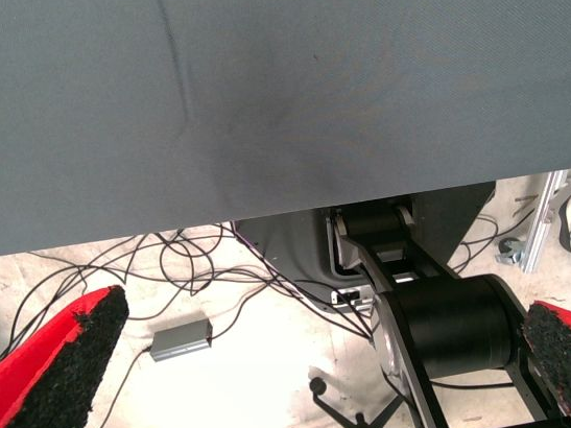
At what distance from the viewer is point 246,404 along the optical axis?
1743mm

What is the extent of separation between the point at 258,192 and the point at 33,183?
0.411 feet

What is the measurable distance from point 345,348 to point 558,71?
1535 millimetres

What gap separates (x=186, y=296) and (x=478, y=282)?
3.586ft

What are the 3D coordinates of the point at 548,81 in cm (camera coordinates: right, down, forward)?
(14.7, -7.4, 22.3)

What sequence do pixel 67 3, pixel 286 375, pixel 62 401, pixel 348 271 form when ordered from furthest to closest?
pixel 286 375 → pixel 348 271 → pixel 67 3 → pixel 62 401

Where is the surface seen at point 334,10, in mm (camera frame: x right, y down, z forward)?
(24, -99, 196)

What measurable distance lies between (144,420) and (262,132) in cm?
189.8

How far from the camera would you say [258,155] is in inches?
9.03

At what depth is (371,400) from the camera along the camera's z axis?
1804 millimetres

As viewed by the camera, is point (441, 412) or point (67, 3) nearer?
point (67, 3)

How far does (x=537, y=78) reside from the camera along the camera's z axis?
0.222m

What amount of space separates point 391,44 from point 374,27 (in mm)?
13

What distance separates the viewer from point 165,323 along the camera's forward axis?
1.481 metres

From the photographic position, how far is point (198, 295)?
1431mm

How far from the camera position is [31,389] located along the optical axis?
0.213 feet

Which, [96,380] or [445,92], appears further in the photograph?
[445,92]

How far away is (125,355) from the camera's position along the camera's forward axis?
60.93 inches

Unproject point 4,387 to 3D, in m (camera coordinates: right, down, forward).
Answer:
(-0.045, 0.028, 0.064)

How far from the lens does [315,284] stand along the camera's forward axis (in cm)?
101.6

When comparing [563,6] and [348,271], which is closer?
[563,6]

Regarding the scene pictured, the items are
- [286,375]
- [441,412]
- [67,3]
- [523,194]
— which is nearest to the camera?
[67,3]

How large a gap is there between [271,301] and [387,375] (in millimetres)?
935
